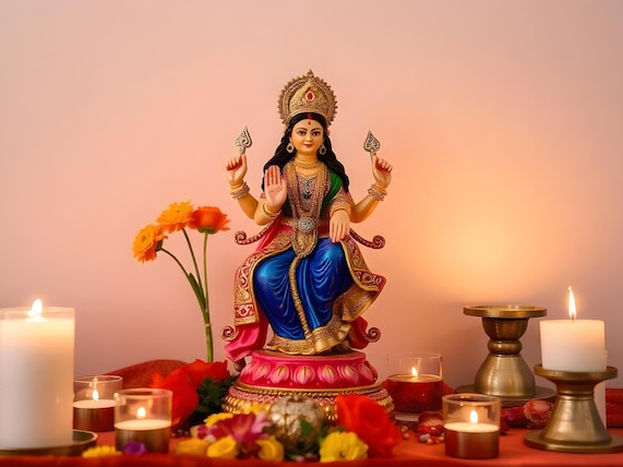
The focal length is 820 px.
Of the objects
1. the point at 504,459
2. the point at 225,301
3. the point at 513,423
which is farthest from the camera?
the point at 225,301

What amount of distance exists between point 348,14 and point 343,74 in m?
0.14

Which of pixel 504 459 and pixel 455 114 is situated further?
pixel 455 114

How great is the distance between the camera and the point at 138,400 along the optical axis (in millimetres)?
1140

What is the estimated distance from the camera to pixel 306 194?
1475 millimetres

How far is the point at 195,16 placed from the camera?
181cm

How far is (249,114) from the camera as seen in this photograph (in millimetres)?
1795

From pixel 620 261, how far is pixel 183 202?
0.94m

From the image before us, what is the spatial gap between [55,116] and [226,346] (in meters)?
0.68

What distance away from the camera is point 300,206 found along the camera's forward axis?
1.48m

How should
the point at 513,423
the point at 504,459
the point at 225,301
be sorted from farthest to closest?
the point at 225,301, the point at 513,423, the point at 504,459

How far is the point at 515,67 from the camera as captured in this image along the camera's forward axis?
1814 mm

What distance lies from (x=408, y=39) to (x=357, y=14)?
0.42ft

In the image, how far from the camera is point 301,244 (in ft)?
4.72

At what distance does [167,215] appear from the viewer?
1505 millimetres

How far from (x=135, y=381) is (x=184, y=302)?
8.5 inches

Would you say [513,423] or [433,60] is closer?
[513,423]

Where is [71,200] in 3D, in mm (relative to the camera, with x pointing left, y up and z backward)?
(520, 72, -1768)

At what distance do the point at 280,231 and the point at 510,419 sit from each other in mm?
510

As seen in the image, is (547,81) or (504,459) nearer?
(504,459)

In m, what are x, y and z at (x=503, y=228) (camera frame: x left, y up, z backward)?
(-0.42, 0.01, -1.80)

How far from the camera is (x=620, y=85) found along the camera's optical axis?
5.91 feet

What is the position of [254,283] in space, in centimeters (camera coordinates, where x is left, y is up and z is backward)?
(10, -9, -142)
